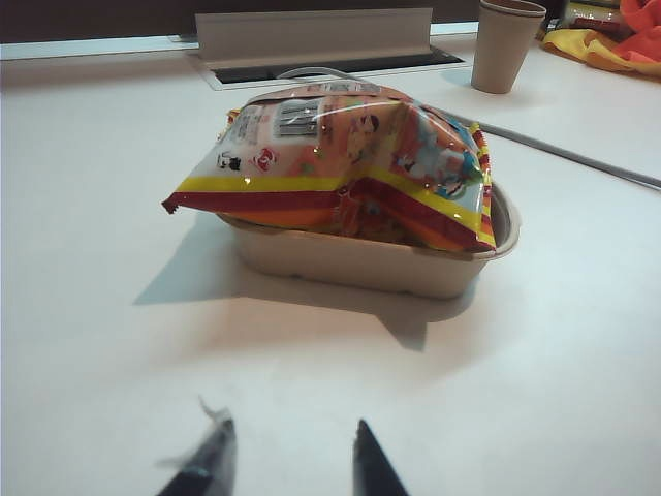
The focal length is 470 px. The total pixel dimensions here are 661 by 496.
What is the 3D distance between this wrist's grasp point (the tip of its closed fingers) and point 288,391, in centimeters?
14.5

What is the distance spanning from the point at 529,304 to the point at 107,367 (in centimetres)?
24.6

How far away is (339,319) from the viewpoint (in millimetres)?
275

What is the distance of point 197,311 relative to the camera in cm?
27.1

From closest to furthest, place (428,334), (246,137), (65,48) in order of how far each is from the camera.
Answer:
(246,137) → (428,334) → (65,48)

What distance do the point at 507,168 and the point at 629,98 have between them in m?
0.33

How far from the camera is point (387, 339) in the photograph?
26.7 cm

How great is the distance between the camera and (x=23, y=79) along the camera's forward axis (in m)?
0.52

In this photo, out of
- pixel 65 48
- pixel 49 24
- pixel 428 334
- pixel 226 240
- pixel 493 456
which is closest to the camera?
pixel 493 456

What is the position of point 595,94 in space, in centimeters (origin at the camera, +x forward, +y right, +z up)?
(63.9, 34.7, 21.0)

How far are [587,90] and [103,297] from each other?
2.165ft

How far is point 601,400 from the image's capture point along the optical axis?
24.7 cm

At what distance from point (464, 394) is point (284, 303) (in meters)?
0.11

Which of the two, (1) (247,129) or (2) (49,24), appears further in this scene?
(2) (49,24)

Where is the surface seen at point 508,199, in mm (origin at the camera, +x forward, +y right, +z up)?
(302, 109, 32)

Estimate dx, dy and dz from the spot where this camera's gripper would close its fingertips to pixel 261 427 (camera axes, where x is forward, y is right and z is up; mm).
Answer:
(123, -27, -45)

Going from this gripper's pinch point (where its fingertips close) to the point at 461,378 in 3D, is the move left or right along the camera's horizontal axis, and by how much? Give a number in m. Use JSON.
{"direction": "right", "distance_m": 0.074}

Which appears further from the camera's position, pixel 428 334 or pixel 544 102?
pixel 544 102

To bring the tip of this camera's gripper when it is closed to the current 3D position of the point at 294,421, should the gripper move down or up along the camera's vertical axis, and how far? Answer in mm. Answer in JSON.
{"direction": "down", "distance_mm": 43}

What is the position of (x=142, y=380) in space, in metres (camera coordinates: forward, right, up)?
(0.232, -0.097, -0.065)

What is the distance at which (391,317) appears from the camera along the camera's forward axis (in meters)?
0.28

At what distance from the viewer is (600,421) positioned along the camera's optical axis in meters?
0.24

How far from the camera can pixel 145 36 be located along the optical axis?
603mm

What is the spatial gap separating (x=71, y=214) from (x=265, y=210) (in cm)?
17.6

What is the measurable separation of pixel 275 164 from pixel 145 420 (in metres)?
0.14

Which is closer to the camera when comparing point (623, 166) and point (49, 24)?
point (623, 166)

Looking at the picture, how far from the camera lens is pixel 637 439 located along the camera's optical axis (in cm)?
23.0
